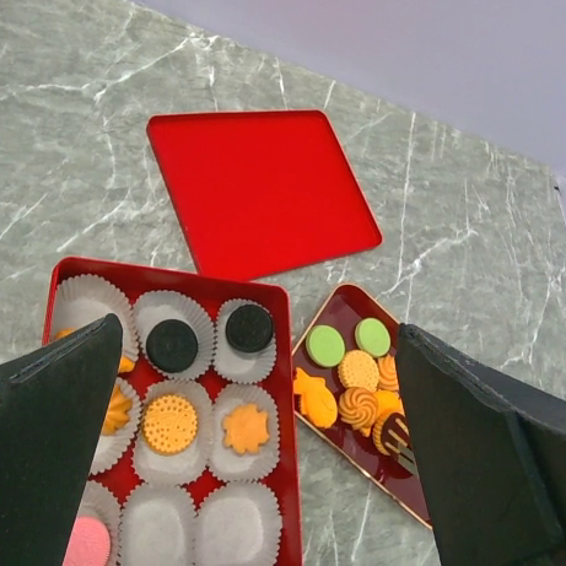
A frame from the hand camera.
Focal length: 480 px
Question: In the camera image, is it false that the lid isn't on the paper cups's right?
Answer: Yes

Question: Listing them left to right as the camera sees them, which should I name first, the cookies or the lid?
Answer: The cookies

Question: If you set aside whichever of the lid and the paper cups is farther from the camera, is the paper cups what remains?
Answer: Yes

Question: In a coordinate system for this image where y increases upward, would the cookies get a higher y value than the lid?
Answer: No

